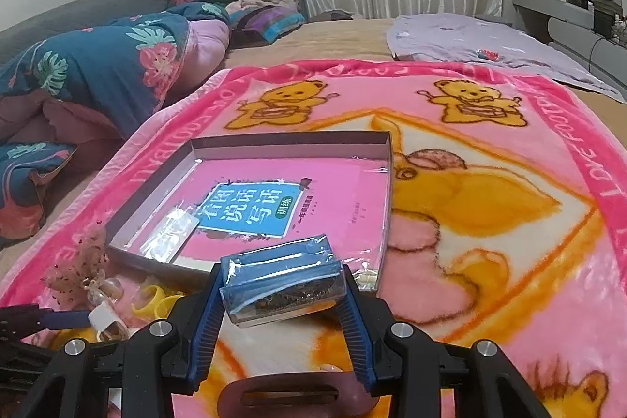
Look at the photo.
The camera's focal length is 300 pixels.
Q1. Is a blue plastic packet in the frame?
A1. yes

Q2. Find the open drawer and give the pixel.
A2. open drawer not found

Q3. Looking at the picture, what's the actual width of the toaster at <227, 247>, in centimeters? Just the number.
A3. not in frame

